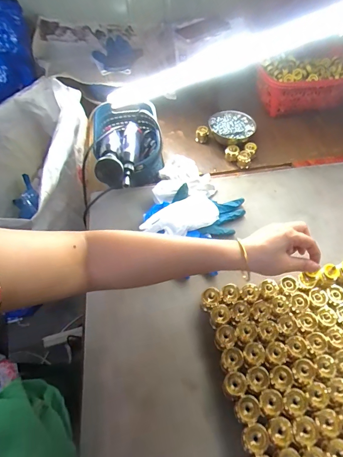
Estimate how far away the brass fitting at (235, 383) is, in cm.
42.6
